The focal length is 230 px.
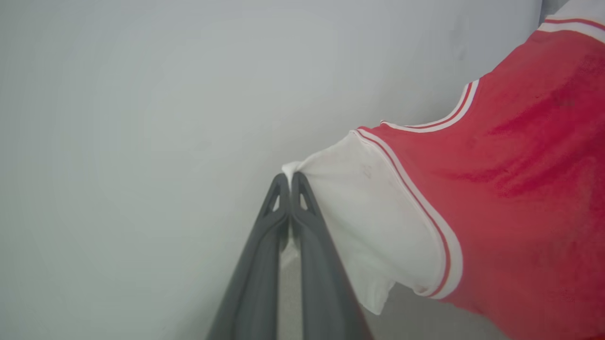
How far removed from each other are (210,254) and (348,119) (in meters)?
0.462

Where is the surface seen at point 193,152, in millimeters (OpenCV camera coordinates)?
(-205, -19, 438)

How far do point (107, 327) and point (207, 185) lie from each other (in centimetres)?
45.1

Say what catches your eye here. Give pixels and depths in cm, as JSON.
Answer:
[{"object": "plain pale wall", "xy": [142, 117], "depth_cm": 38.2}]

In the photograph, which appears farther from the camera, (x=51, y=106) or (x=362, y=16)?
(x=362, y=16)

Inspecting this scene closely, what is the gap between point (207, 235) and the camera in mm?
526

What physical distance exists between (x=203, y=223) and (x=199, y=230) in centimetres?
2.1

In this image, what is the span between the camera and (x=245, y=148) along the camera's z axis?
1.564 feet

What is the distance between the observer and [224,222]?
53.0cm

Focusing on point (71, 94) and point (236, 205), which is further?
point (236, 205)

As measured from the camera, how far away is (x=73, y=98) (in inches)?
13.20

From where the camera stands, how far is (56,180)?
14.42 inches

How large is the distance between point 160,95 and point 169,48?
0.077 meters

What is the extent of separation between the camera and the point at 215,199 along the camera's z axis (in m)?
0.498

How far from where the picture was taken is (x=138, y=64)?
352 mm

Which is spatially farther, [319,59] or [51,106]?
[319,59]

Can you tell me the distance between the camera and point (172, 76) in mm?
377

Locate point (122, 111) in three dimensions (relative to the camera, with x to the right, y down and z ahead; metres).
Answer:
(-0.290, -0.083, 0.368)
